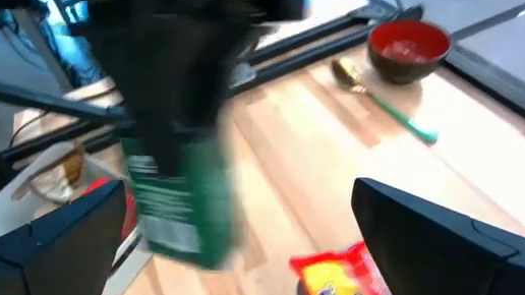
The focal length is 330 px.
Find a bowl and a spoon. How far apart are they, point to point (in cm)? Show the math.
Bowl: pixel (408, 43), depth ≈ 53.1 cm
Spoon: pixel (343, 67), depth ≈ 54.3 cm
Difference in the image plane ≈ 10.8 cm
Depth difference = 54.3 − 53.1 = 1.2 cm
Distance = √(difference in the image plane² + depth difference²) = √(10.8² + 1.2²) = 10.9 cm
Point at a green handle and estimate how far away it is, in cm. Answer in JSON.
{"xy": [428, 136], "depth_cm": 45.8}
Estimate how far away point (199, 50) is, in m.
0.121
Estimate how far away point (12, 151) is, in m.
0.555
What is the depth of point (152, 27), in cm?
10.6
